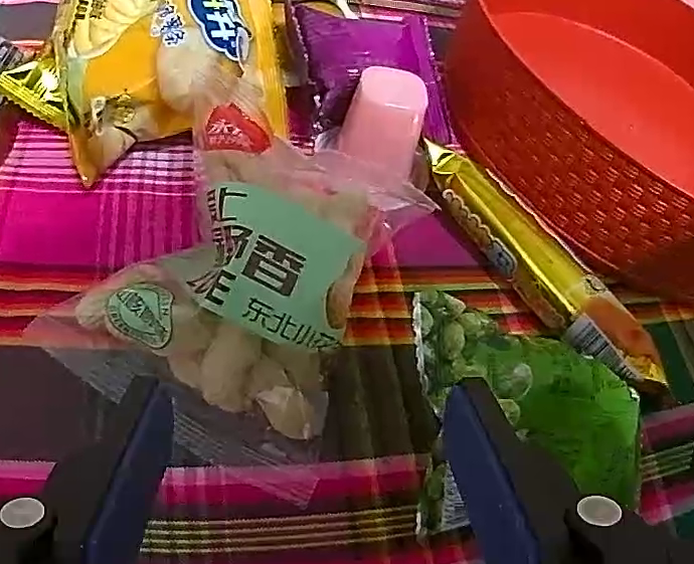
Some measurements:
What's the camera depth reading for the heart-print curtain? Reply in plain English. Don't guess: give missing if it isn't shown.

missing

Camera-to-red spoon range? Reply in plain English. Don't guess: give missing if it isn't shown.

missing

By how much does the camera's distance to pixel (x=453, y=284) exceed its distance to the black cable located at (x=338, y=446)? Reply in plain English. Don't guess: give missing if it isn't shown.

missing

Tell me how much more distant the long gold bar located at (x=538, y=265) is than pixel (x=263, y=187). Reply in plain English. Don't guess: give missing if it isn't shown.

The gap is 2.1 inches.

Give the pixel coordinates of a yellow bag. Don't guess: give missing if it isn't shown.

(x=166, y=52)

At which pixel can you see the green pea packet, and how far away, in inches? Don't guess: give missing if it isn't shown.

(x=538, y=402), 6.1 inches

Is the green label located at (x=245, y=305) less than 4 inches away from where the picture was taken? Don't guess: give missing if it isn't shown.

nope

